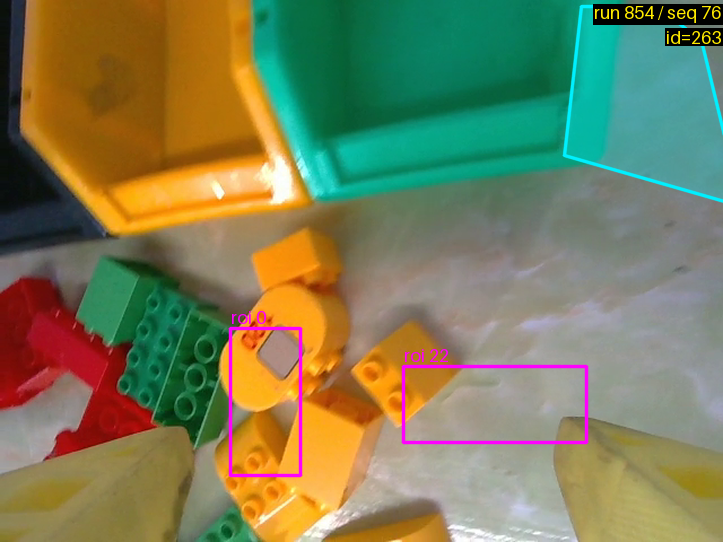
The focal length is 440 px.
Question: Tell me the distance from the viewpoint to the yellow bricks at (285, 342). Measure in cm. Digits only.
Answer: 19.9

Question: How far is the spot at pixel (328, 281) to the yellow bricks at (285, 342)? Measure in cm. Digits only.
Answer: 3.7

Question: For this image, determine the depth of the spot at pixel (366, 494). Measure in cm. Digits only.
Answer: 21.3

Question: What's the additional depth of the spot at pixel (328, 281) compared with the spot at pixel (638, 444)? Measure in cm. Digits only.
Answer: 14.1

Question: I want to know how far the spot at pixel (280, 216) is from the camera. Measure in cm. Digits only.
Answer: 24.3

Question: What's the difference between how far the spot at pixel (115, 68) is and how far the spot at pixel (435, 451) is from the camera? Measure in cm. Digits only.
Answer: 3.6

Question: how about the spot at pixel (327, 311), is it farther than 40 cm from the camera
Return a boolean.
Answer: false

